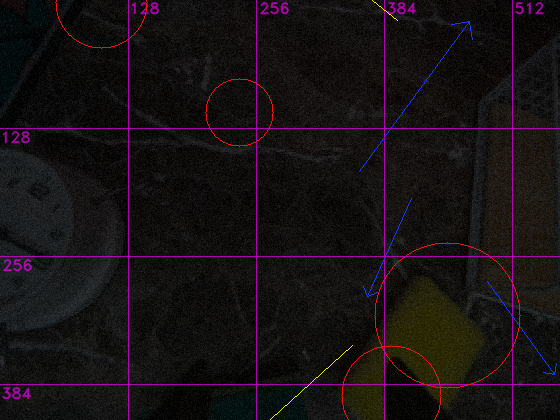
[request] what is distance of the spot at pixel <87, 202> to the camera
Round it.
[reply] That's 21 cm.
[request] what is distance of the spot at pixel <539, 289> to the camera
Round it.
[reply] 18 cm, roughly.
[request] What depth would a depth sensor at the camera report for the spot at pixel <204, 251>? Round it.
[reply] 24 cm from the camera.
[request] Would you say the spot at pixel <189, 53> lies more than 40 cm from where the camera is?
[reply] No.
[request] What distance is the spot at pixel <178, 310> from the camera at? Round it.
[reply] The depth is 23 cm.
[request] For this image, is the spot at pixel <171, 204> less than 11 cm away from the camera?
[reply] No.
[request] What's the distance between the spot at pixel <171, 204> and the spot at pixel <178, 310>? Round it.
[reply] It's about 8 cm.
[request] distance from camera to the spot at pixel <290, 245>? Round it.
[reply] Around 25 cm.
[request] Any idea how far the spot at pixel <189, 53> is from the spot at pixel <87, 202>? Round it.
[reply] About 17 cm.
